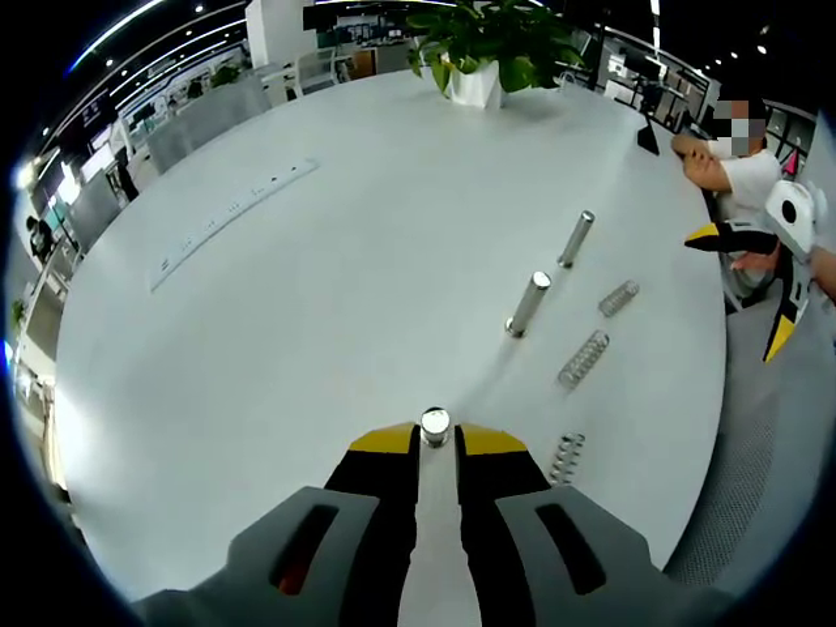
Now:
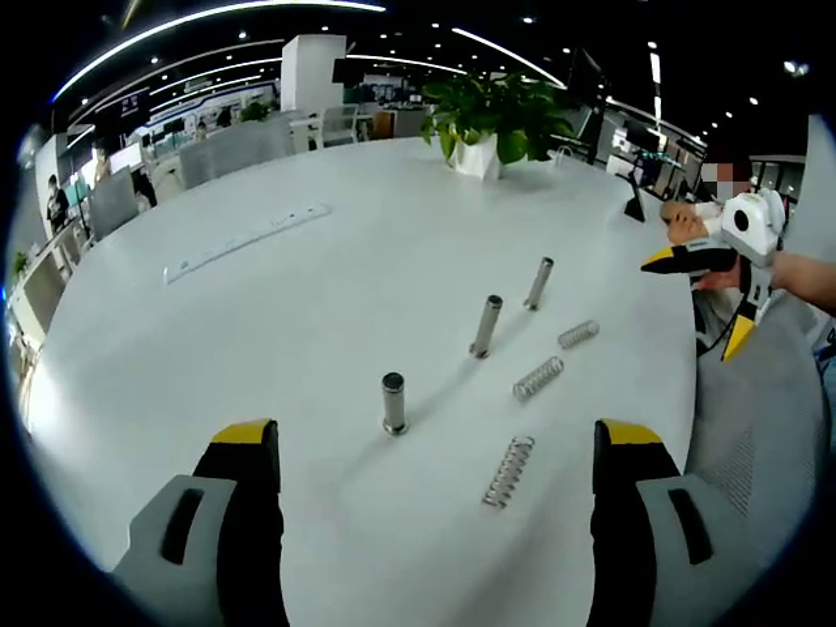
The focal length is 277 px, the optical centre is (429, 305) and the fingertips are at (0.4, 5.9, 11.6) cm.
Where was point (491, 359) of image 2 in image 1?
[530, 337]
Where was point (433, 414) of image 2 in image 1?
[474, 416]
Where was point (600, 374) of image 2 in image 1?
[644, 346]
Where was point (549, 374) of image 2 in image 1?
[595, 352]
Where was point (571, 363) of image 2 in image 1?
[615, 335]
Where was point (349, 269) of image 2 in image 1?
[347, 235]
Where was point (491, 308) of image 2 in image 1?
[536, 289]
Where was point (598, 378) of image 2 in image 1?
[643, 351]
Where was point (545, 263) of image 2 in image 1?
[585, 218]
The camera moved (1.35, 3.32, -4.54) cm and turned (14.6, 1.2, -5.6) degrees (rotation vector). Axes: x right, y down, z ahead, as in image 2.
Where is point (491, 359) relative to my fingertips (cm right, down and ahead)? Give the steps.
Same point in image 1: (530, 337)
Lens distortion: small
Without the rotation = (530, 337) rotated by (-14.6, -1.2, 5.6) degrees = (523, 422)
Parallax in y = 422 − 359 = 63 px
Pixels from centre = 422 − 305 = 117 px
Depth = (focal length × move down − pixels from centre × move ahead) / parallax = (277 × 3.32 − 117 × (-4.54)) / 63 = (919.64 − (-531.18)) / 63 = 1450.82 / 63 = 23.0 cm
Right of the camera ≈ 5.4 cm
Down from the camera ≈ 4.7 cm
From the fingertips = (right, down, depth) − fingertips = (5.4, 4.7, 23.0) − (0.4, 5.9, 11.6) = (5.0, -1.2, 11.4) cm
Between the fingers? no
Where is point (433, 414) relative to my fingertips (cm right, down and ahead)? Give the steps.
Same point in image 1: (474, 416)
Lens distortion: small
Without the rotation = (474, 416) rotated by (-14.6, -1.2, 5.6) degrees = (458, 513)
Parallax in y = 513 − 414 = 99 px
Pixels from centre = 513 − 305 = 208 px
Depth = (focal length × move down − pixels from centre × move ahead) / parallax = (277 × 3.32 − 208 × (-4.54)) / 99 = (919.64 − (-944.32)) / 99 = 1863.96 / 99 = 18.8 cm
Right of the camera ≈ 0.3 cm
Down from the camera ≈ 7.8 cm
From the fingertips = (right, down, depth) − fingertips = (0.3, 7.8, 18.8) − (0.4, 5.9, 11.6) = (-0.1, 1.9, 7.2) cm
Between the fingers? no
